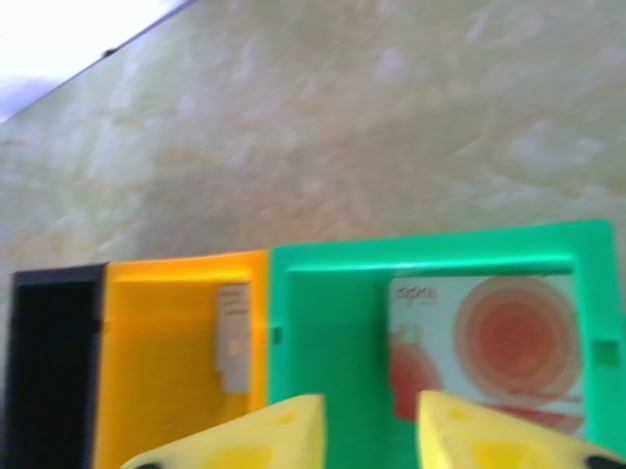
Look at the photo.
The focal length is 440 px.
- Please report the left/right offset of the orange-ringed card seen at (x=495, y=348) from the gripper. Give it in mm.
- 54 mm right
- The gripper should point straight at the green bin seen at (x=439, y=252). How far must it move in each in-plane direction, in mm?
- 22 mm right, 11 mm up
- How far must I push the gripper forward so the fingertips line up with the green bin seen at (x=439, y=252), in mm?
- ~56 mm
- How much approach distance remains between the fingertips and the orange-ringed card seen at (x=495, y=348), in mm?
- ~82 mm
